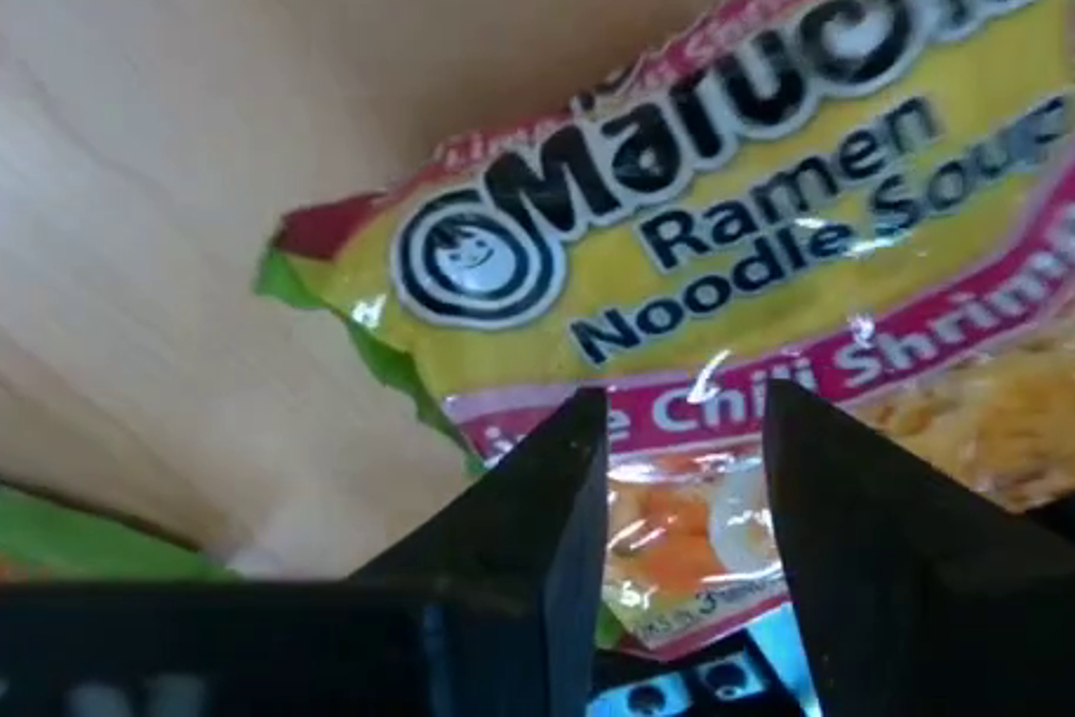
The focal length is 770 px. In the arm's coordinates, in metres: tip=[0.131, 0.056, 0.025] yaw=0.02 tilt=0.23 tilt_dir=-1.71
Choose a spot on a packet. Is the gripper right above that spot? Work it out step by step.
Packet: at (848, 271)
Going straight down, the gripper lands at: (682, 388)
Offset right in the image: about 0.022 m
Offset up in the image: about 0.018 m
Image right, in the arm's axes = (cos(yaw), sin(yaw)) = (cos(0.02), sin(0.02)) = (1.000, 0.020)
Image up, in the arm's axes = (-sin(yaw), cos(yaw)) = (-0.020, 1.000)
Move = offset right * image right + offset up * image up = 0.022 * (1.000, 0.020) + 0.018 * (-0.020, 1.000) = (0.022, 0.018) m
Target = tip + move = (0.131, 0.056) + (0.022, 0.018) = (0.153, 0.074) m
Distance to move = sqrt(0.022^2 + 0.018^2) = 0.028 m
Lined up (within 0.02 m)? 0.028 >= 0.02, so no
